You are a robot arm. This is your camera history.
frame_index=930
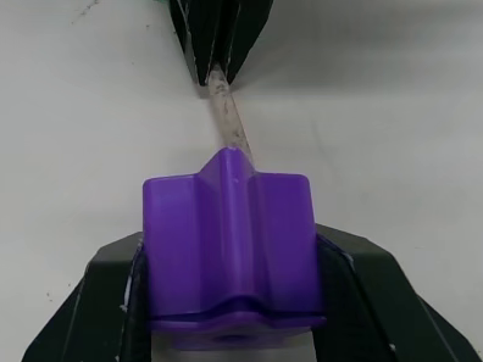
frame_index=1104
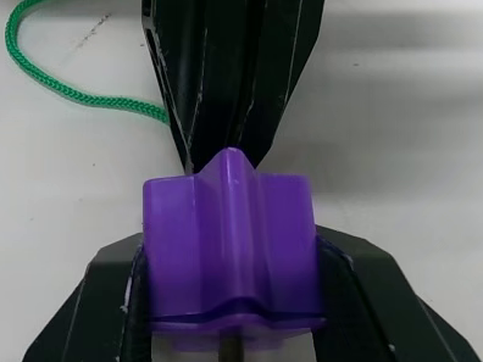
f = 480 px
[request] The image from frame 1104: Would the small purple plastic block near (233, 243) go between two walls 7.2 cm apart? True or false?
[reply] True
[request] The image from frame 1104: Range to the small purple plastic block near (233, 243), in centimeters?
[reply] About 7.7 cm
